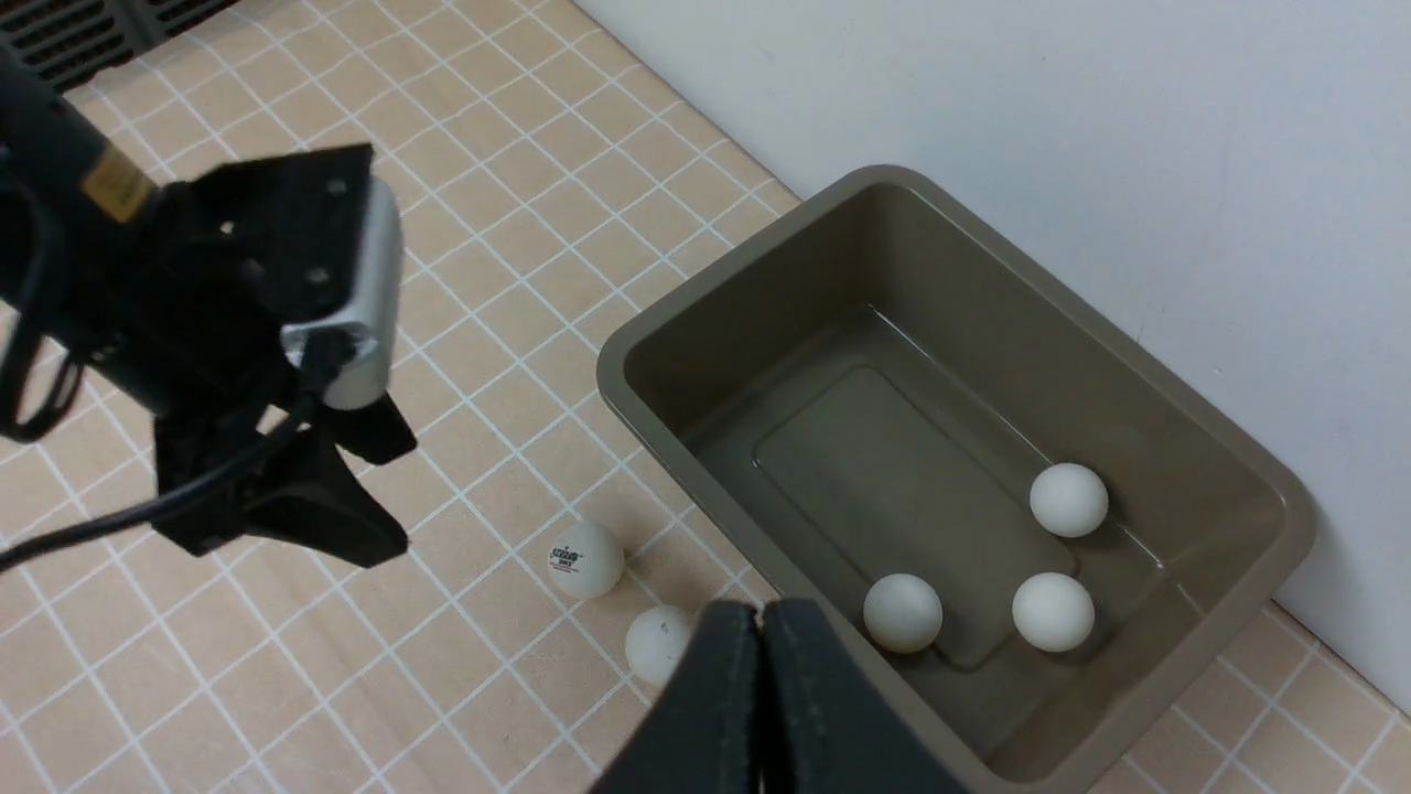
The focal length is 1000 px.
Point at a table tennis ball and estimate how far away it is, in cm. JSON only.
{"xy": [1055, 613], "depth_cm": 50.4}
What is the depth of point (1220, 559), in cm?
50.8
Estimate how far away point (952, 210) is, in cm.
55.8
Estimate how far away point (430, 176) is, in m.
0.682
